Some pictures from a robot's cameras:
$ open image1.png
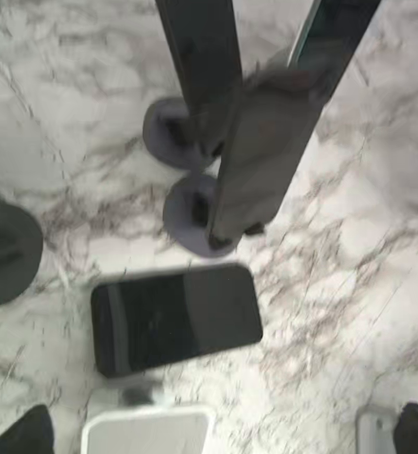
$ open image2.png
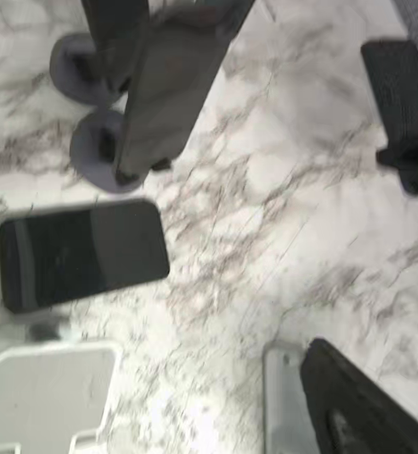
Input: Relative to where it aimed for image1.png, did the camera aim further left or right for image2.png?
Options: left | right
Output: right
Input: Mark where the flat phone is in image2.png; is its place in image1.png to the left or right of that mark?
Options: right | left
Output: right
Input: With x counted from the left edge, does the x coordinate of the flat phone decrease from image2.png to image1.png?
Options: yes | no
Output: no
